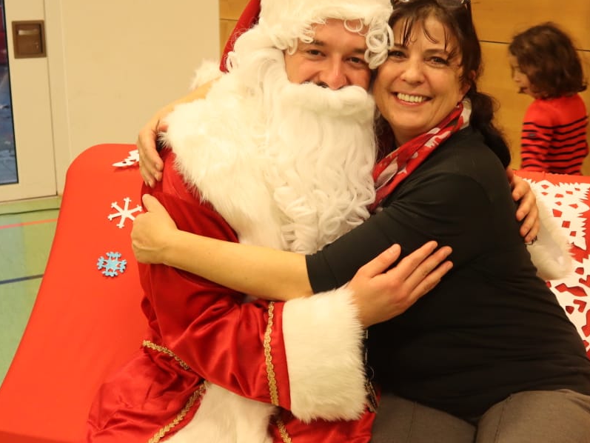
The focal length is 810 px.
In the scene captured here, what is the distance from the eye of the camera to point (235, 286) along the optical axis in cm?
154

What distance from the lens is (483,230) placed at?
5.08 feet

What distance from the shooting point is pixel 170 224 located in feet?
5.29

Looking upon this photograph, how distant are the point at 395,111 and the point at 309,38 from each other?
234 mm

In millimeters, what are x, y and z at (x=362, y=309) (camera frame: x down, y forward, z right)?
(161, 1493, 124)

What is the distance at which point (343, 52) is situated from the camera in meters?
1.67

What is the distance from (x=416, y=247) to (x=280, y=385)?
365mm

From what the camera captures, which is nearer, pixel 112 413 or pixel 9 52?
pixel 112 413

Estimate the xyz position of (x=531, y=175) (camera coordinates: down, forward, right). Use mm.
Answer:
(-129, 2277, 671)

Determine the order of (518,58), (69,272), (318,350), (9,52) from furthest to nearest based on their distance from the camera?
(9,52)
(518,58)
(69,272)
(318,350)

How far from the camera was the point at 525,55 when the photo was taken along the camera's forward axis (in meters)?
2.98

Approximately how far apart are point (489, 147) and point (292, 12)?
1.65ft

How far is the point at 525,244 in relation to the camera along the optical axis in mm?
1671

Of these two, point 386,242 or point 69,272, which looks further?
point 69,272

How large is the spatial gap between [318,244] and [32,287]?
2.68 metres

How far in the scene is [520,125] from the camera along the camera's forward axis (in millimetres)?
3554

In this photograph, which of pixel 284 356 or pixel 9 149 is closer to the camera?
pixel 284 356

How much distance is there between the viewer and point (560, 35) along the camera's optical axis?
116 inches

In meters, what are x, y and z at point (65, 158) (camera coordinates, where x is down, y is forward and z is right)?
(-0.42, 5.47, -1.55)

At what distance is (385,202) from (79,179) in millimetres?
1108

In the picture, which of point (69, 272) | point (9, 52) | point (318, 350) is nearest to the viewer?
point (318, 350)

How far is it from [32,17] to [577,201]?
4.08m

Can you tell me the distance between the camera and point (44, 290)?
7.15 feet
